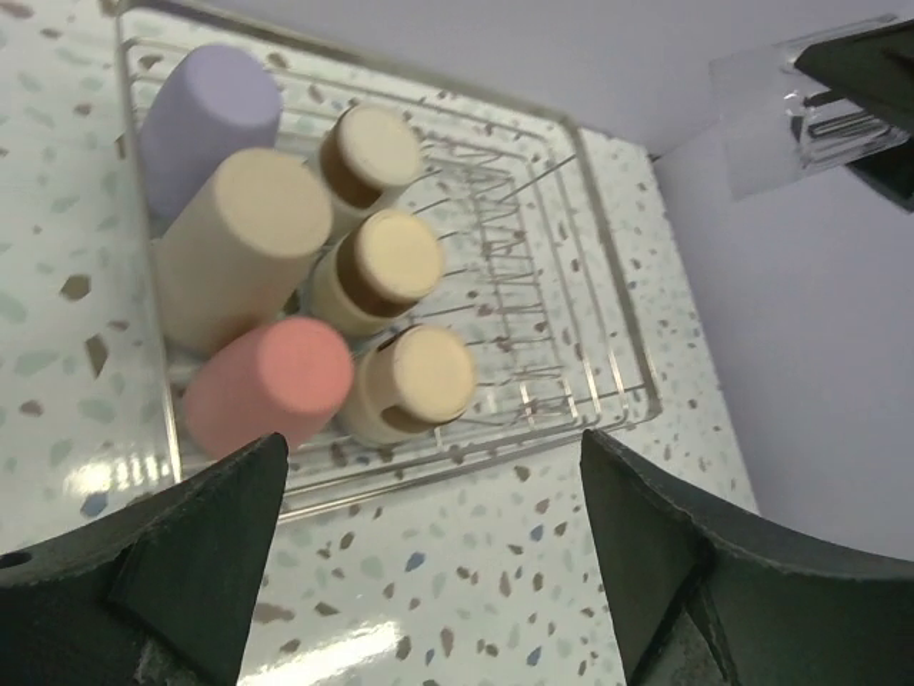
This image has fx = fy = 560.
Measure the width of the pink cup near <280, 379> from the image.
Probably around 2.5 inches.
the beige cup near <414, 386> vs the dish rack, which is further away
It's the dish rack.
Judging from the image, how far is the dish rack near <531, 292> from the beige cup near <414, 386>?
About 11.7 inches apart.
